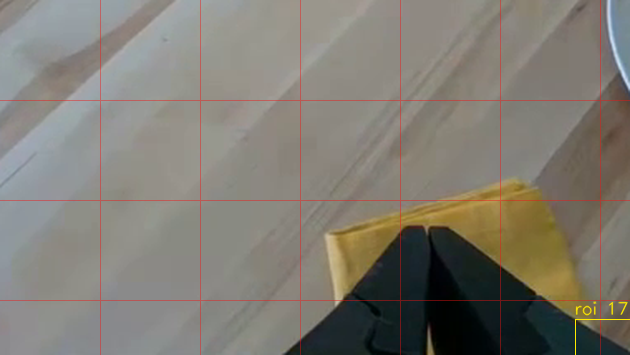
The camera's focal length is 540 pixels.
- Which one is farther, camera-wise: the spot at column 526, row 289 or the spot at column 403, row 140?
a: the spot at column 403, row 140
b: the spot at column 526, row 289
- a
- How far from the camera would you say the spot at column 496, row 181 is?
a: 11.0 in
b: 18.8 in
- a
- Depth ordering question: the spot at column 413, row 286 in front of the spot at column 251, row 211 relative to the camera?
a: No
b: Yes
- b
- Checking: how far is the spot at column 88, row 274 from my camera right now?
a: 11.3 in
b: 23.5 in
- a
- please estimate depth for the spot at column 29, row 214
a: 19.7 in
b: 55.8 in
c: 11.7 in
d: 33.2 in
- c
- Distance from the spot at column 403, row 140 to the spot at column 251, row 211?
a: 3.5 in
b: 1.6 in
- a
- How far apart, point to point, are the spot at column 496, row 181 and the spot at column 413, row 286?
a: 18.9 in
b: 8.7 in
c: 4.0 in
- b
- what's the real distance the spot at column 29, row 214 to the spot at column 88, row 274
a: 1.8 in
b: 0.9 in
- a
